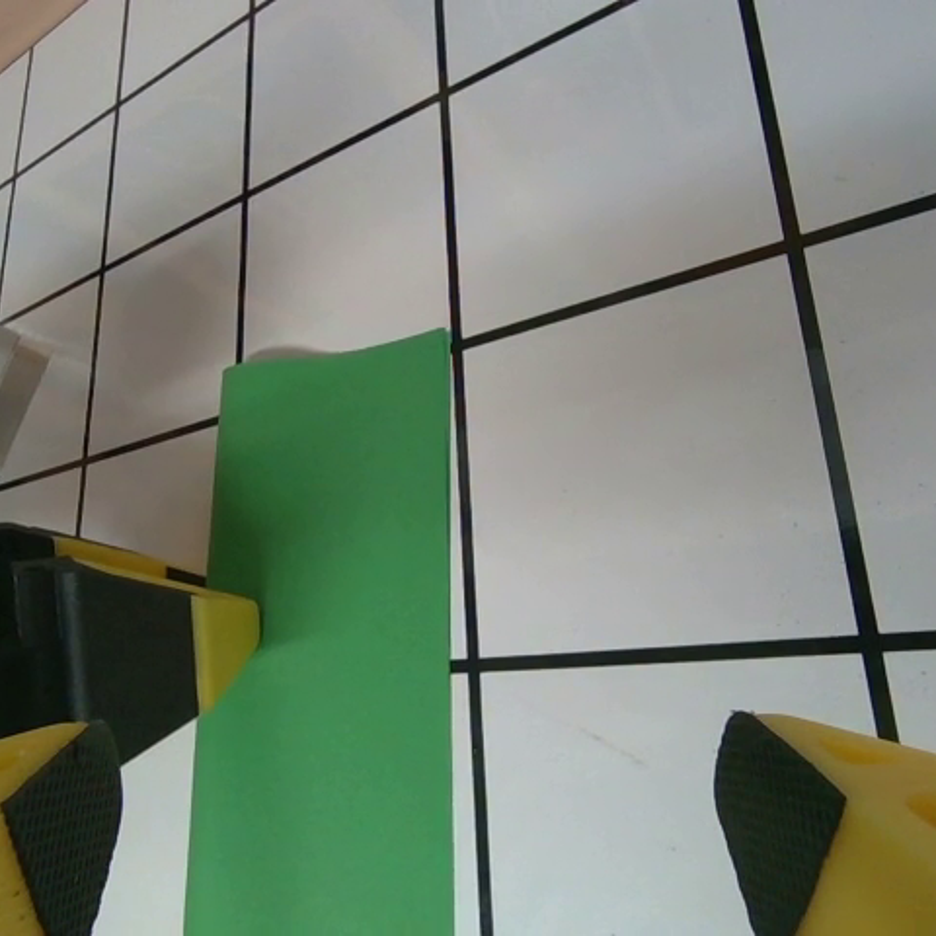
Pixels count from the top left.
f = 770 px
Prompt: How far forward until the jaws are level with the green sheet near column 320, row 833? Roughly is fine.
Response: approximately 4 inches

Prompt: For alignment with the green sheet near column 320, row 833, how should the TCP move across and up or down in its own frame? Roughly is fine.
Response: left: 1 inch / down: 5 inches

